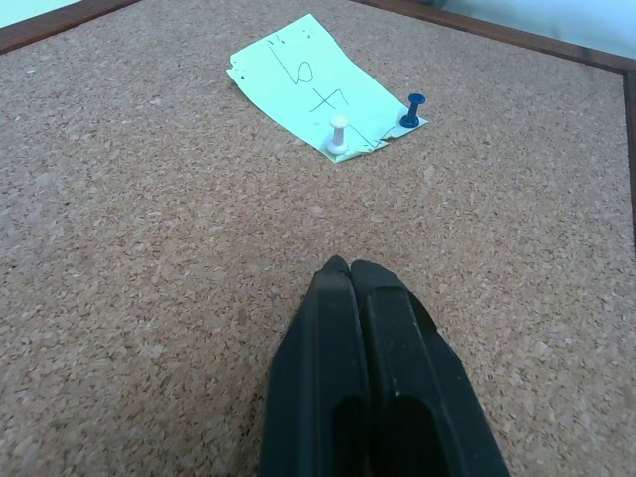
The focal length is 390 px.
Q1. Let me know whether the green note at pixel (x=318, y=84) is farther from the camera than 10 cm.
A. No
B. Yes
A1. B

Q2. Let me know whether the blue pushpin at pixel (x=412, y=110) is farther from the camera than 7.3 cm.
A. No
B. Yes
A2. B

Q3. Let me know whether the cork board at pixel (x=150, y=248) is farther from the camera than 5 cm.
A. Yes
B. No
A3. A

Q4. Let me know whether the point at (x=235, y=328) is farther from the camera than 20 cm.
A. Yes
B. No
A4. B

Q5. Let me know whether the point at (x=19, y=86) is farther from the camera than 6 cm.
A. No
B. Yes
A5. B

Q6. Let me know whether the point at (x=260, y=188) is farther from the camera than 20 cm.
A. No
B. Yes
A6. A

